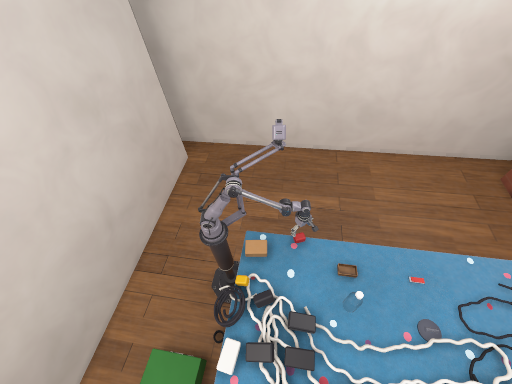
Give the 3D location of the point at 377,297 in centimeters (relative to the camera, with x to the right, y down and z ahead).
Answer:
(63.2, 54.9, 124.7)

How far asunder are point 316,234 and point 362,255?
0.95m

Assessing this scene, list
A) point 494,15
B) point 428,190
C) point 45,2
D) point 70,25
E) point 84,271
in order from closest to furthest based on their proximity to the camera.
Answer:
point 45,2
point 70,25
point 84,271
point 494,15
point 428,190

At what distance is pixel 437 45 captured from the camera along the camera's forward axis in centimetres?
203.6

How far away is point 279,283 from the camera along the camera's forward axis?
1.32 metres

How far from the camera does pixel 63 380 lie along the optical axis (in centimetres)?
158.6

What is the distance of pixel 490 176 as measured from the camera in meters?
2.66

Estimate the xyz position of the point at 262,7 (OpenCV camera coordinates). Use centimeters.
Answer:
(5.5, -155.7, 202.3)

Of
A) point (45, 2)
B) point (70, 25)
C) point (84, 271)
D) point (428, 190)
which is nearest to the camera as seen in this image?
point (45, 2)

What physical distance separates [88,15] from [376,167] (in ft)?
9.66

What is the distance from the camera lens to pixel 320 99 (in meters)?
2.58

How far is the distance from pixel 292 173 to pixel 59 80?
219.8 cm

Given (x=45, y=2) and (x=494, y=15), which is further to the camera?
(x=494, y=15)

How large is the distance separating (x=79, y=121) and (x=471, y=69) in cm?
317.2

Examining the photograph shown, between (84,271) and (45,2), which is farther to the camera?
(84,271)

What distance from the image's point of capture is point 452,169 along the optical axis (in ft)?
9.03

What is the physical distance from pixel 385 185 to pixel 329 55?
1.48 meters

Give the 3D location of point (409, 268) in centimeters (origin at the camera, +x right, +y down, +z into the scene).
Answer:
(85.1, 42.4, 133.0)

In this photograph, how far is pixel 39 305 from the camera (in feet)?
4.54

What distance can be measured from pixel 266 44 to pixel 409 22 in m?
1.19

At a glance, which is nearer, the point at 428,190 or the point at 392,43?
the point at 392,43

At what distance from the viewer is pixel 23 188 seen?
4.097 feet

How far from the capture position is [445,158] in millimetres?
2866
